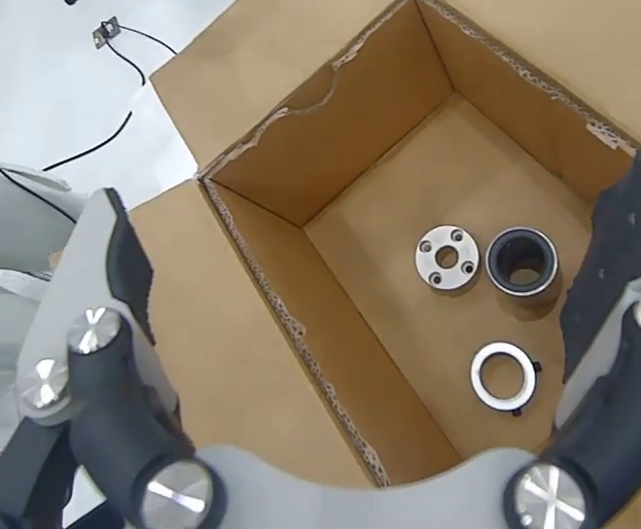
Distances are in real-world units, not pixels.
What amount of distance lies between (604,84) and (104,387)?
0.284 metres

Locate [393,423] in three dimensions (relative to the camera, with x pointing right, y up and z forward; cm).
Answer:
(5.0, -10.9, 36.0)

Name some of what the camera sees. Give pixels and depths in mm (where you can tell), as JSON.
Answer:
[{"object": "ring", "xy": [504, 377]}, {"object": "sleeve", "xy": [521, 261], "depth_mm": 377}, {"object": "disc", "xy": [447, 257], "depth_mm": 443}]

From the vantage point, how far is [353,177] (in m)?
0.494

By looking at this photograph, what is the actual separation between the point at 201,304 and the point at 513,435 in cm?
25.6

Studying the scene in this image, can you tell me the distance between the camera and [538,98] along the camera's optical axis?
29.8 cm

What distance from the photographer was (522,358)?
1.280 ft

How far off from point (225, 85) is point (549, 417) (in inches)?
14.51

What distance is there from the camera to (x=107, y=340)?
0.085 metres

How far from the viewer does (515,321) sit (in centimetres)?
40.7

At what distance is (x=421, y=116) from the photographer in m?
0.470

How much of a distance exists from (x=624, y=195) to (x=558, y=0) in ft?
0.809

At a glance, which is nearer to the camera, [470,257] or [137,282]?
[137,282]

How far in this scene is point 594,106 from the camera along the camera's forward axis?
0.254 m

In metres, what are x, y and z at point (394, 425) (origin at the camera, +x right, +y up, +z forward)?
(0.050, -0.110, 0.360)

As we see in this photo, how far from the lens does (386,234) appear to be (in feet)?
1.575

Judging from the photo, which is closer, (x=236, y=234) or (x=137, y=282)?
(x=137, y=282)

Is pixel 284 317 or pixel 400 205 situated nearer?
pixel 284 317
